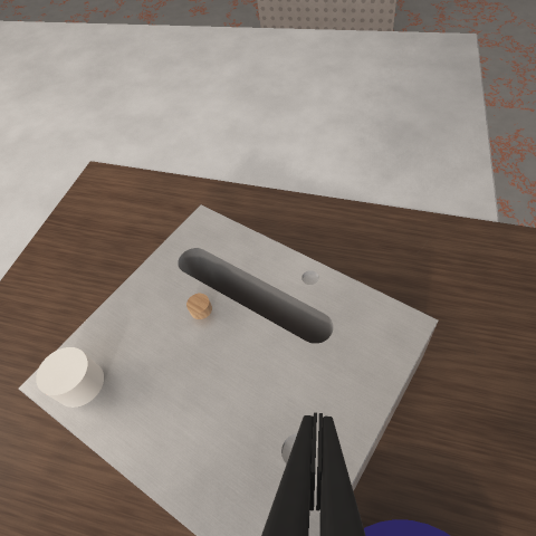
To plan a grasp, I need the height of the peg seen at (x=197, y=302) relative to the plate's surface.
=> 0.8 cm
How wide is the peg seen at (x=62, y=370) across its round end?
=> 2.7 cm
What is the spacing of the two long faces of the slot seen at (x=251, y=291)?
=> 2.1 cm
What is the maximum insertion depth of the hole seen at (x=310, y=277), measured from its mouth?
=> 0.4 cm
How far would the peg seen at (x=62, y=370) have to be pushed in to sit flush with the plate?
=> 2.0 cm
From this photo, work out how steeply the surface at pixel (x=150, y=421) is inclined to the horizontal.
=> 0 deg
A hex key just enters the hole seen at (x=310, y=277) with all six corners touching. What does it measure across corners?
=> 1.1 cm
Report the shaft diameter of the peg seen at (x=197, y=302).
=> 1.4 cm
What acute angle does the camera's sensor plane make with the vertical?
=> 55 deg
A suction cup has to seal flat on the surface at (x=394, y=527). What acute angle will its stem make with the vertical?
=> 0 deg
